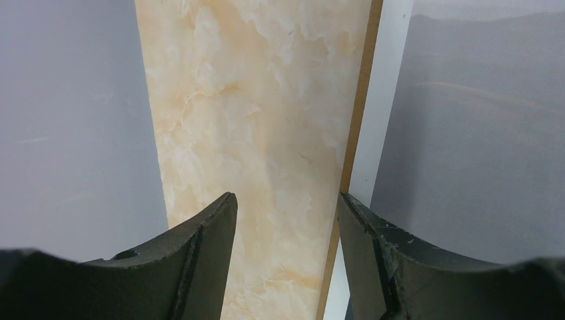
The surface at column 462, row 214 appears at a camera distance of 12.5 centimetres.
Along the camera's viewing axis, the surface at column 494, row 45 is 10.7 centimetres out.
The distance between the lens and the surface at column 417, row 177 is 13.3 centimetres.
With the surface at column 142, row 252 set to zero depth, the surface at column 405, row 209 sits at 6.7 centimetres.
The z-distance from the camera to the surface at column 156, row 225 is 30.6 centimetres.
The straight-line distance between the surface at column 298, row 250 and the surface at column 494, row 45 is 14.4 centimetres.
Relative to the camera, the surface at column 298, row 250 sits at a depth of 18.3 centimetres.
